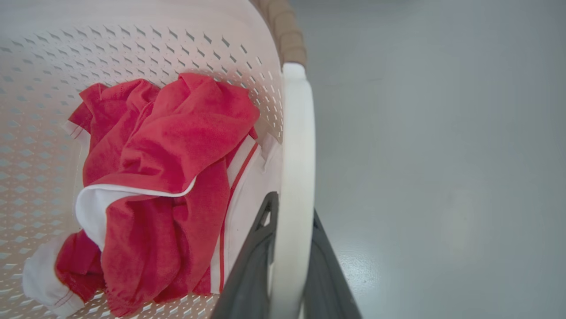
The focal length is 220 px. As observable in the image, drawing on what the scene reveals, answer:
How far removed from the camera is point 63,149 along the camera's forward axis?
0.208 meters

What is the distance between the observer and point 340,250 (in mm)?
223

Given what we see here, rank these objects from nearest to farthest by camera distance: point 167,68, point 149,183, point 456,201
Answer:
point 149,183 < point 167,68 < point 456,201

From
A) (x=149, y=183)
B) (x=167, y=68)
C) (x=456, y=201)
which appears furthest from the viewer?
(x=456, y=201)

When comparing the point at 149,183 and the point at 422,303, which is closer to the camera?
the point at 149,183

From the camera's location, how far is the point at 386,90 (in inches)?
8.86

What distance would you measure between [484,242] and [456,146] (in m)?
0.099

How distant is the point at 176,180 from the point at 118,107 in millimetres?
124

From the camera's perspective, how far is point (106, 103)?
194 millimetres

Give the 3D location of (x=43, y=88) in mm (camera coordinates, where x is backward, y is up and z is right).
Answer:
(-178, 63, -210)

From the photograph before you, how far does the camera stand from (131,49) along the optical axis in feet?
0.510

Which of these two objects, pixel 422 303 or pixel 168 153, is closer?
pixel 168 153

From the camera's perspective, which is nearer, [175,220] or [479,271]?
[175,220]

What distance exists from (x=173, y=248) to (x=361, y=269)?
180 mm

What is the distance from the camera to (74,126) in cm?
21.1

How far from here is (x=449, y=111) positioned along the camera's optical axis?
8.59 inches

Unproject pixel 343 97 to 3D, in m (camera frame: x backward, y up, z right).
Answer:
(-0.228, 0.066, 0.065)

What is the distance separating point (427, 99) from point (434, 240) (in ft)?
0.472

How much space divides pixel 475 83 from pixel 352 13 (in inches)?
5.85

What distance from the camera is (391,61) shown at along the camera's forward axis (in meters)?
0.226

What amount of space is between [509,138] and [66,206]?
45.6 cm

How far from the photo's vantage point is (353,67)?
22.8 cm

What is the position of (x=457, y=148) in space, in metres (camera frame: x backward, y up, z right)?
(-0.215, 0.011, 0.178)
